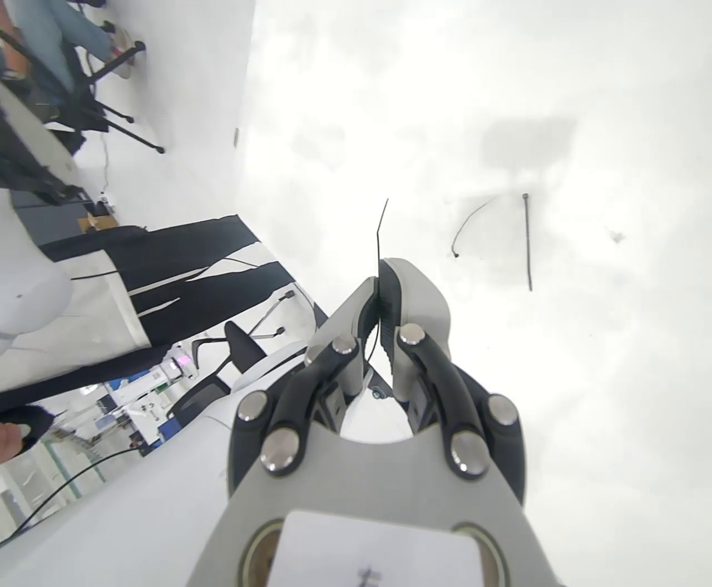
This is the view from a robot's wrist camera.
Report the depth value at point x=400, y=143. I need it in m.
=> 0.30m
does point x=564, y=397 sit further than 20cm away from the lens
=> yes
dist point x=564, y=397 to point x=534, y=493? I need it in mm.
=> 197mm
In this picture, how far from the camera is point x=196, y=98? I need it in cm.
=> 158cm
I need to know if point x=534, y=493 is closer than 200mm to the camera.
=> no
